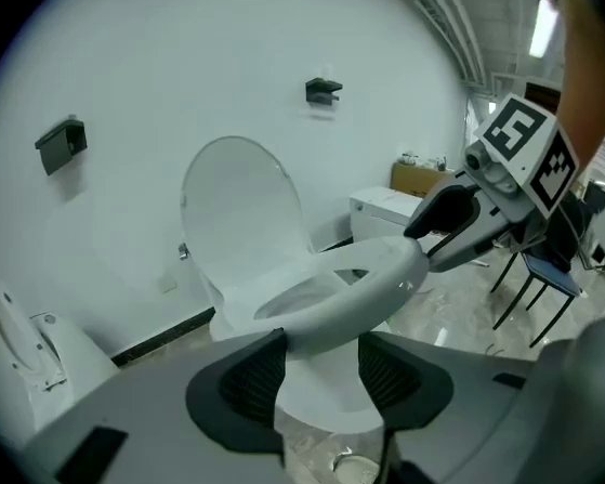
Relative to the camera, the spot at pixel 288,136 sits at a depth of 0.724 m.
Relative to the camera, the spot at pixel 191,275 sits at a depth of 0.708 m.
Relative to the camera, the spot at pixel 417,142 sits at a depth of 1.341 m.
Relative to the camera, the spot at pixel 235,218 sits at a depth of 0.435 m.
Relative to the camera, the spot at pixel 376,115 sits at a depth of 0.934 m.
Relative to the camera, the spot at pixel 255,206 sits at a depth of 0.459 m.
